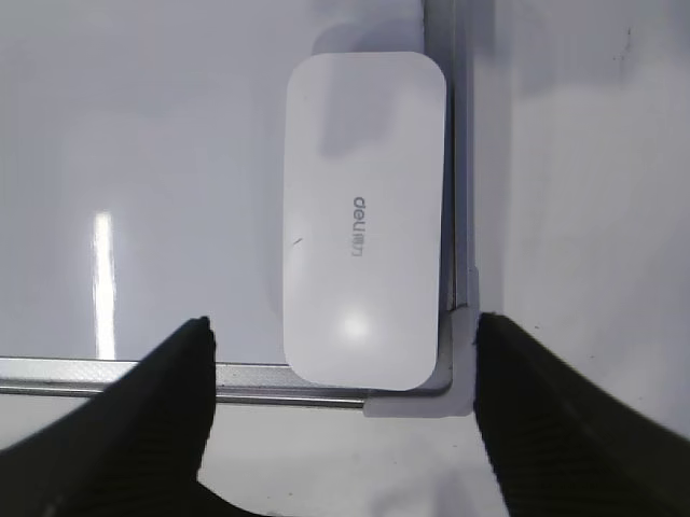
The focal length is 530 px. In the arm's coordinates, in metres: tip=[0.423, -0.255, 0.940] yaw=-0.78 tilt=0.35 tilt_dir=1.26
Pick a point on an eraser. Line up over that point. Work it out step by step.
Eraser: pixel (363, 222)
Going straight down, the gripper lands at: (374, 279)
Error right in the image: about -0.004 m
Error up in the image: about 0.023 m
Image right, in the arm's axes = (cos(yaw), sin(yaw)) = (cos(-0.78), sin(-0.78)) = (0.711, -0.703)
Image up, in the arm's axes = (-sin(yaw), cos(yaw)) = (0.703, 0.711)
Move = error right * image right + error up * image up = -0.004 * (0.711, -0.703) + 0.023 * (0.703, 0.711) = (0.013, 0.019) m
Target = tip + move = (0.423, -0.255) + (0.013, 0.019) = (0.436, -0.236) m
Length of the move = sqrt(0.013^2 + 0.019^2) = 0.023 m
Already lined up (within 0.02 m)? 0.023 >= 0.02, so no
